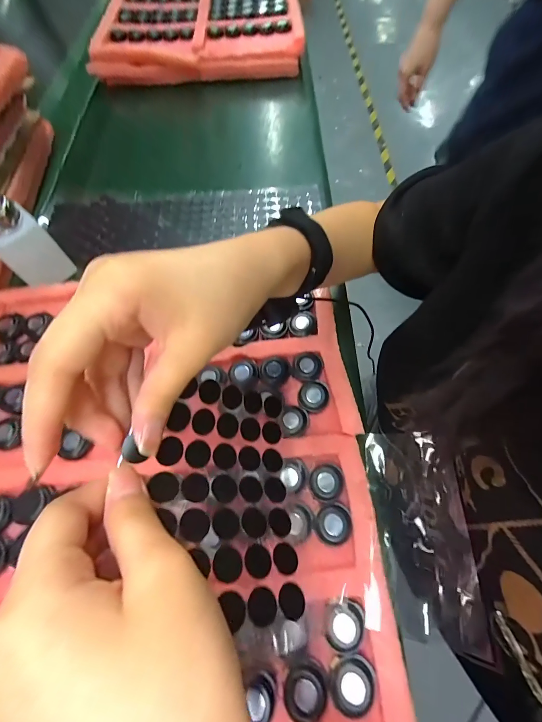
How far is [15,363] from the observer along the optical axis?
0.35 m

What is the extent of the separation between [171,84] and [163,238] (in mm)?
393

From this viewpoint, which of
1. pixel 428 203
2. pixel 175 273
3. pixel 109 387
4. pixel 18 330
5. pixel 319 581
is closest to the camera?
pixel 175 273

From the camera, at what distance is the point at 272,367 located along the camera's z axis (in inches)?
12.40

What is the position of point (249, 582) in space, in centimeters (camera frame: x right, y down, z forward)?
(-0.8, 9.5, 14.6)

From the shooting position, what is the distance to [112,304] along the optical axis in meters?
0.12

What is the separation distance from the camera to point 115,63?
1.831 feet

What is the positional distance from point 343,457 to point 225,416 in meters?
0.14

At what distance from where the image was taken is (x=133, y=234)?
1.431ft

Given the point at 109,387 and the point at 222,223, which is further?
the point at 222,223

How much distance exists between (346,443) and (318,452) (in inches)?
0.99

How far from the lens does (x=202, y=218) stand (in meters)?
0.44

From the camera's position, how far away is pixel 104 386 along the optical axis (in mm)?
149

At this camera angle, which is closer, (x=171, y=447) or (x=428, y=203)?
(x=171, y=447)

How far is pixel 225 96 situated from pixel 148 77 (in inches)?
5.59

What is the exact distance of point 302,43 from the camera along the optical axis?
53.6 cm

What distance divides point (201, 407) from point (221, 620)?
90mm

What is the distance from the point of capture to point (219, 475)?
0.17m

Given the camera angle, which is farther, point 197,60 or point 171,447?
point 197,60

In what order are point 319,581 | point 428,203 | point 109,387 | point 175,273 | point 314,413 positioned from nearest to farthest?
point 175,273
point 109,387
point 428,203
point 319,581
point 314,413

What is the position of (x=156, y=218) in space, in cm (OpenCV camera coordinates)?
(-15.7, -19.8, 44.6)

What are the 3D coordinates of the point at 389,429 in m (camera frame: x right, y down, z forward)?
(0.107, 0.060, 0.286)

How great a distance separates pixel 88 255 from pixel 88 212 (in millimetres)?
83
